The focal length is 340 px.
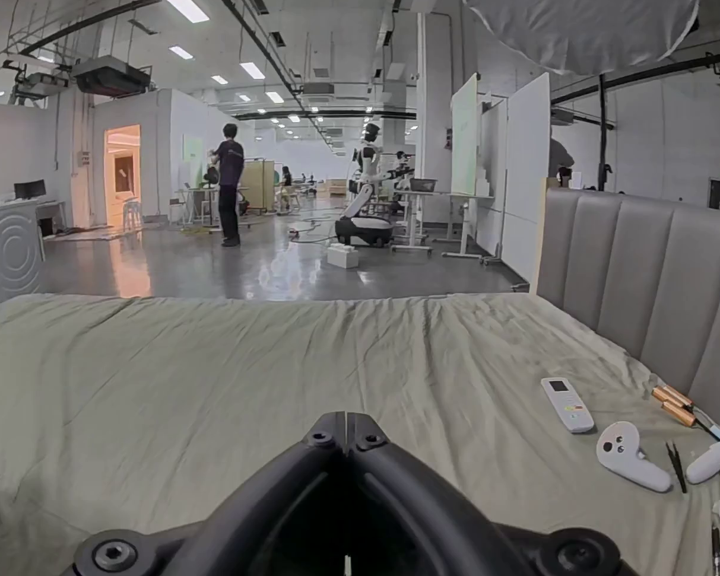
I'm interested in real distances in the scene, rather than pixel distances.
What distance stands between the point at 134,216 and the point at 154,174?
108.1 cm

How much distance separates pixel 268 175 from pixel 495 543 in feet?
23.196

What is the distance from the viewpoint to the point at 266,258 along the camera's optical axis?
3.643m

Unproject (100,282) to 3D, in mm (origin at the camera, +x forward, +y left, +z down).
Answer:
(2726, 2597, -25)

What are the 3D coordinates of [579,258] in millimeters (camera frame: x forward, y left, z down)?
(775, -583, -73)

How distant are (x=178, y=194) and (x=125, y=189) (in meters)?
1.498

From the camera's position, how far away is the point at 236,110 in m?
6.642

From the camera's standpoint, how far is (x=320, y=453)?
8.6 centimetres

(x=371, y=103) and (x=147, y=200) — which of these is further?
(x=371, y=103)

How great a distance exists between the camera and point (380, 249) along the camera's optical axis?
4.023m

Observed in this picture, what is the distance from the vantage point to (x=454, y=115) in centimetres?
406.1

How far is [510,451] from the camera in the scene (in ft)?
1.327

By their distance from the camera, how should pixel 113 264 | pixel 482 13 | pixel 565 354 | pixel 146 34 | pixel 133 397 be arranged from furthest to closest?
1. pixel 146 34
2. pixel 113 264
3. pixel 482 13
4. pixel 565 354
5. pixel 133 397

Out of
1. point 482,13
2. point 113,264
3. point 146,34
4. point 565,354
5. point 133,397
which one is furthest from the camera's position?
point 146,34

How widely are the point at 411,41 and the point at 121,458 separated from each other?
743.4 centimetres

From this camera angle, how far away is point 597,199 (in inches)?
27.35

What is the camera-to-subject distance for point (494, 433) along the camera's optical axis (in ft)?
1.446

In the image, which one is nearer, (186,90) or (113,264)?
(113,264)

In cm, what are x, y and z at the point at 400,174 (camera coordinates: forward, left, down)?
(397.1, -51.1, -139.7)

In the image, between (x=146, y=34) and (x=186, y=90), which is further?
(x=186, y=90)

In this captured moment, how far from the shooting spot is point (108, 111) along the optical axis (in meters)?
5.245

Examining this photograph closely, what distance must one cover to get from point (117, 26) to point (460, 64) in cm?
666.6

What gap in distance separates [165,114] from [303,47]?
3.364m
